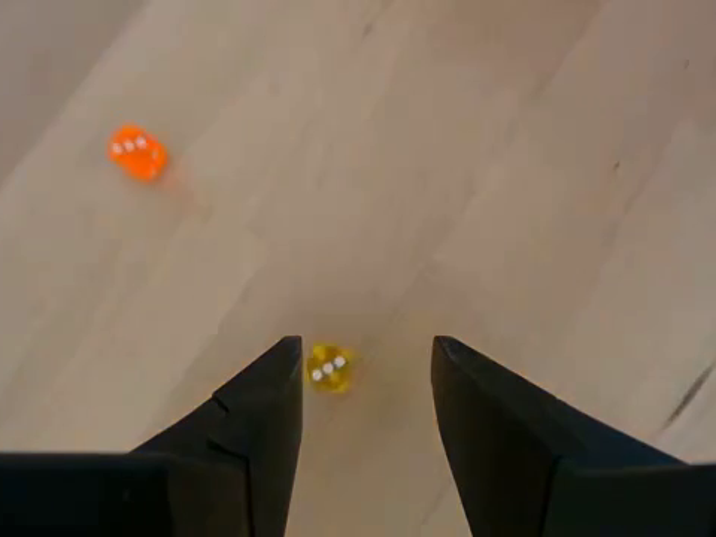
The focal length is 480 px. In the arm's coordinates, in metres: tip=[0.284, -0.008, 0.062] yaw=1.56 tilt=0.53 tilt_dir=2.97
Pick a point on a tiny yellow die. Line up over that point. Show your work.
Tiny yellow die: pixel (331, 367)
Going straight down, the gripper lands at: (335, 359)
Gap right in the image ≈ -0.001 m
Gap up in the image ≈ -0.003 m
Image right, in the arm's axes = (cos(yaw), sin(yaw)) = (cos(1.56), sin(1.56)) = (0.011, 1.000)
Image up, in the arm's axes = (-sin(yaw), cos(yaw)) = (-1.000, 0.011)
Move = gap right × image right + gap up × image up = -0.001 × (0.011, 1.000) + (-0.003) × (-1.000, 0.011) = (0.003, -0.001) m
Goal = tip + move = (0.284, -0.008) + (0.003, -0.001) = (0.287, -0.009) m
Length of the move = √(0.003² + (-0.001)²) = 0.003 m
Lined up already (within 0.02 m)? 0.003 < 0.02, so yes
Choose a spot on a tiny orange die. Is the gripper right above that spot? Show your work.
Tiny orange die: pixel (136, 152)
Going straight down, the gripper lands at: (335, 359)
Gap right in the image ≈ -0.066 m
Gap up in the image ≈ 0.066 m
Image right, in the arm's axes = (cos(yaw), sin(yaw)) = (cos(1.56), sin(1.56)) = (0.011, 1.000)
Image up, in the arm's axes = (-sin(yaw), cos(yaw)) = (-1.000, 0.011)
Move = gap right × image right + gap up × image up = -0.066 × (0.011, 1.000) + 0.066 × (-1.000, 0.011) = (-0.067, -0.065) m
Goal = tip + move = (0.284, -0.008) + (-0.067, -0.065) = (0.217, -0.073) m
Length of the move = √((-0.067)² + (-0.065)²) = 0.093 m
Lined up (within 0.02 m)? 0.093 ≥ 0.02, so no
